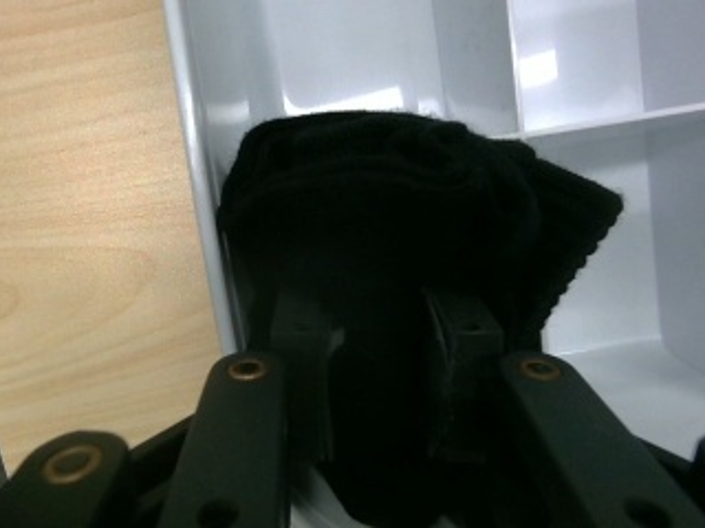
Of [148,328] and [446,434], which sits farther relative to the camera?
[148,328]

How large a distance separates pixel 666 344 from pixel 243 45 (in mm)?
161

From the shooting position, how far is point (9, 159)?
146mm

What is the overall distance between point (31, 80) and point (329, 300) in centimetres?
12.9

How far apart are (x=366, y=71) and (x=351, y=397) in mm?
103

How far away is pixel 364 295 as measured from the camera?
0.090 m

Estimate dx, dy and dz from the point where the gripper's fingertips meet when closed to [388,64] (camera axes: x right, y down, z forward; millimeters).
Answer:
(9, -69, 35)

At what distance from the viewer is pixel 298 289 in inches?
3.49

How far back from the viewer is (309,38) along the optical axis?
0.147 meters

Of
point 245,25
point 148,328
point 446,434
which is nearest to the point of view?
point 446,434

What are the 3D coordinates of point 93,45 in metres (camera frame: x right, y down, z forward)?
(-0.081, -0.068, 0.143)

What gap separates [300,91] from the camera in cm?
14.8

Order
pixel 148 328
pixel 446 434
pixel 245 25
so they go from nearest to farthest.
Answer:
pixel 446 434, pixel 245 25, pixel 148 328

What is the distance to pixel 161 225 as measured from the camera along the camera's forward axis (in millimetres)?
152

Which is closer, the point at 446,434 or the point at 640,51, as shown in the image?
the point at 446,434

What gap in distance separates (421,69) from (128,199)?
0.102m

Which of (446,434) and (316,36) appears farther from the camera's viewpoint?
(316,36)

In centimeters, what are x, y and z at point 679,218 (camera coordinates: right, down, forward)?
(9.7, -1.3, 14.7)

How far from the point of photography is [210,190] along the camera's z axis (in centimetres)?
7.5

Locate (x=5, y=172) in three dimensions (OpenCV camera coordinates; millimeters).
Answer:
(-112, -30, 146)

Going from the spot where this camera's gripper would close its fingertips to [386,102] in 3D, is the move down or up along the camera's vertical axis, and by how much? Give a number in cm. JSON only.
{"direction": "up", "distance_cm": 5.8}

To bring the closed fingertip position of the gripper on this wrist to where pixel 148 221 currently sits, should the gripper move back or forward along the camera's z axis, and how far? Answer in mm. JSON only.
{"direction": "forward", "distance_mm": 37}

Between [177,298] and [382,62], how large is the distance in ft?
0.328

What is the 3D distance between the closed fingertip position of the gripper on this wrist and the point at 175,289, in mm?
73

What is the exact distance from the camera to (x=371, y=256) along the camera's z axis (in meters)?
0.089

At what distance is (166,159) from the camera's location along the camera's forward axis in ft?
0.489
